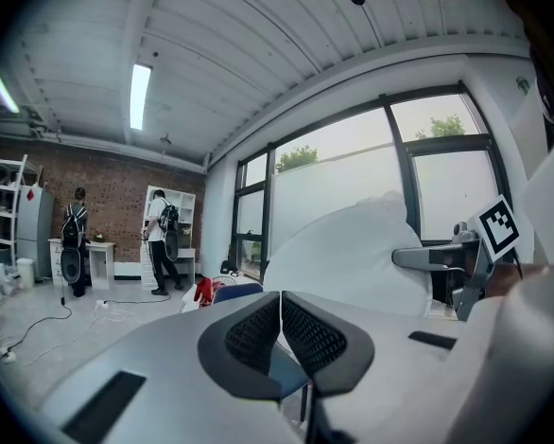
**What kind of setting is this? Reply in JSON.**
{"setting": "indoor room with a brick wall and large windows"}

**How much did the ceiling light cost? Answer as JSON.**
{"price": null, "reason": "can't tell from a photo"}

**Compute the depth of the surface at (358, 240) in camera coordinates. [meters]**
0.2

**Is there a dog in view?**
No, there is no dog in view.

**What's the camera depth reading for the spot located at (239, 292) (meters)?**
0.8

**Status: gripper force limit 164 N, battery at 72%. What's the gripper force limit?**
The gripper force limit is 164 N.

